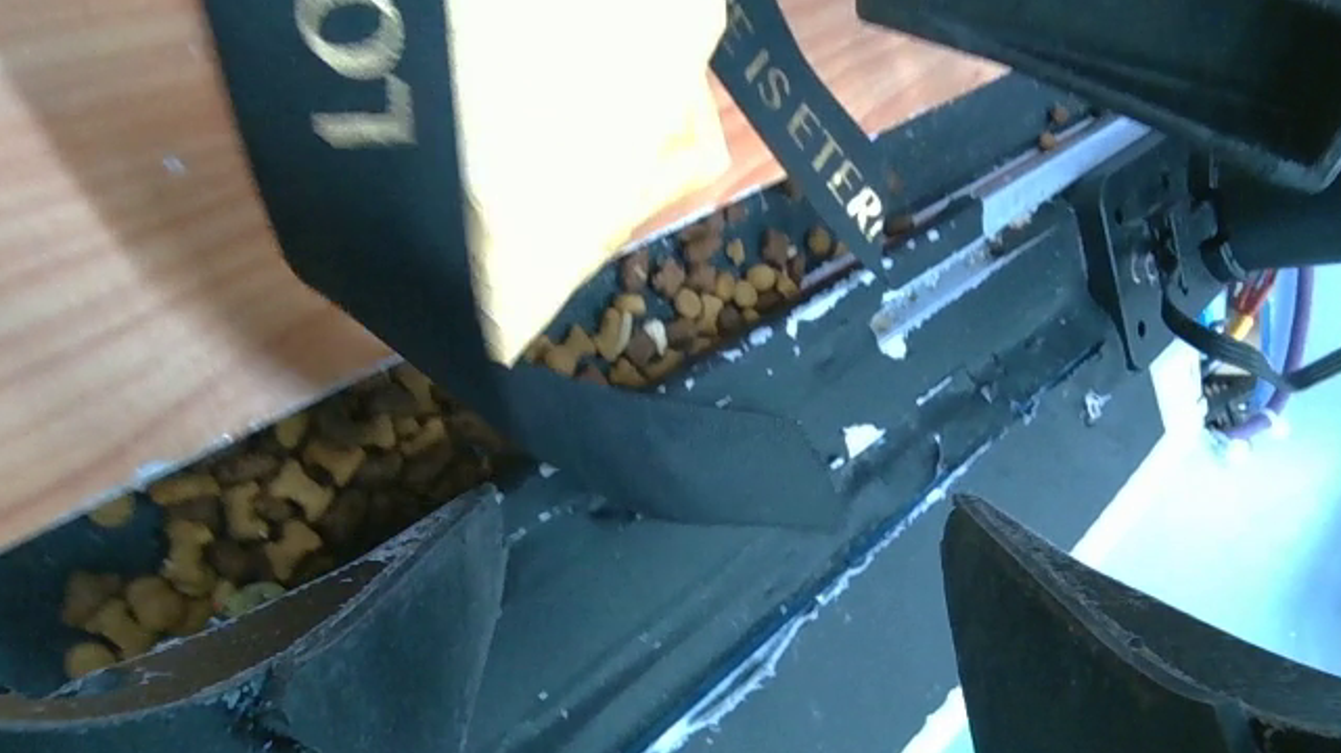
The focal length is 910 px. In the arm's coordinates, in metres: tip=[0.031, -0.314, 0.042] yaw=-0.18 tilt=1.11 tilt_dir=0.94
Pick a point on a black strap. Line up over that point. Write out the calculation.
Black strap: at (823, 149)
Where the gripper would land: (603, 505)
Error right in the image ≈ 0.056 m
Error up in the image ≈ 0.082 m
Image right, in the arm's axes = (cos(yaw), sin(yaw)) = (cos(-0.18), sin(-0.18)) = (0.984, -0.179)
Image up, in the arm's axes = (-sin(yaw), cos(yaw)) = (0.179, 0.984)
Move = error right × image right + error up × image up = 0.056 × (0.984, -0.179) + 0.082 × (0.179, 0.984) = (0.070, 0.071) m
Target = tip + move = (0.031, -0.314) + (0.070, 0.071) = (0.101, -0.243) m
Length of the move = √(0.070² + 0.071²) = 0.100 m
Lined up before moving (within 0.02 m)? 0.100 ≥ 0.02, so no
